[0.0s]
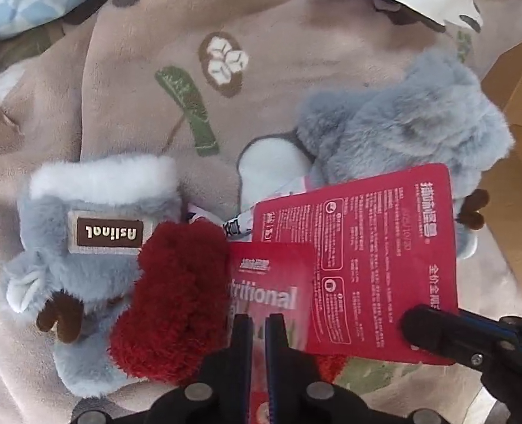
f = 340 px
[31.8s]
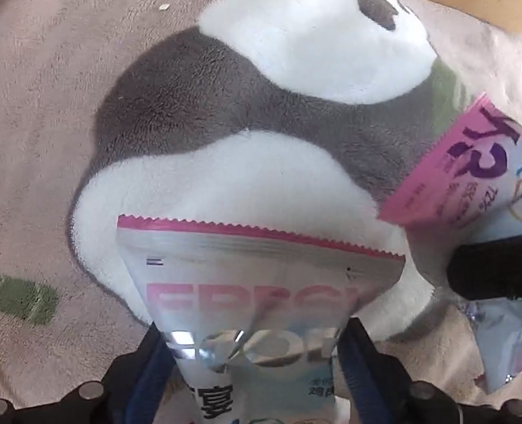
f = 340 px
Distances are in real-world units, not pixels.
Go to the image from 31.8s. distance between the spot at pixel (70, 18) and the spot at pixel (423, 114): 21.3 centimeters.
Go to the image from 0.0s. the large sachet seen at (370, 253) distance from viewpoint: 15.5 centimeters.
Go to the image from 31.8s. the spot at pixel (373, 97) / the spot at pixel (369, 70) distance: 1.9 centimeters.
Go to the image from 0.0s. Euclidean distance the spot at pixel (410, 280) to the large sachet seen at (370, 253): 2.3 centimeters.
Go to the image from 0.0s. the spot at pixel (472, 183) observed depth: 17.1 centimeters.
